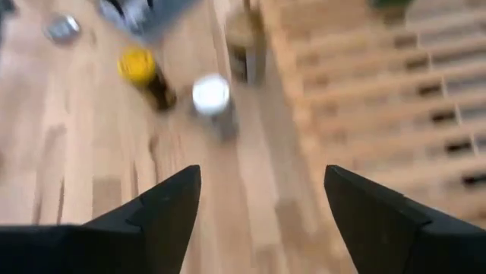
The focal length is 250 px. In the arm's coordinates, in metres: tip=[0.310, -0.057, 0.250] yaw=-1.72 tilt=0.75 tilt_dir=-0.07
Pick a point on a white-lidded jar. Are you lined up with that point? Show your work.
White-lidded jar: at (213, 103)
Going straight down, the gripper lands at: (263, 220)
Gap right in the picture ≈ -0.056 m
Gap up in the picture ≈ 0.123 m
Picture right, in the arm's axes = (cos(yaw), sin(yaw)) = (cos(-1.72), sin(-1.72)) = (-0.149, -0.989)
Picture up, in the arm's axes = (-sin(yaw), cos(yaw)) = (0.989, -0.149)
Move = gap right × picture right + gap up × picture up = -0.056 × (-0.149, -0.989) + 0.123 × (0.989, -0.149) = (0.130, 0.037) m
New position = tip + move = (0.310, -0.057) + (0.130, 0.037) = (0.440, -0.020) m
Distance to move = √(0.130² + 0.037²) = 0.135 m
Lined up (within 0.02 m)? 0.135 ≥ 0.02, so no
